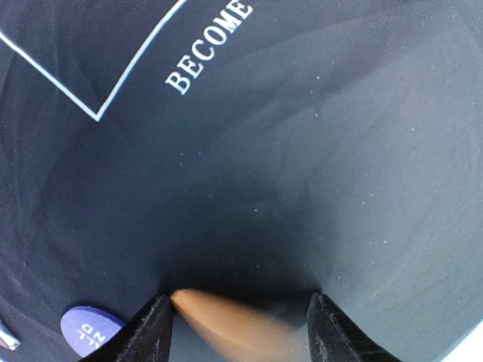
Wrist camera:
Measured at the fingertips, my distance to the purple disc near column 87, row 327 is 76 mm.
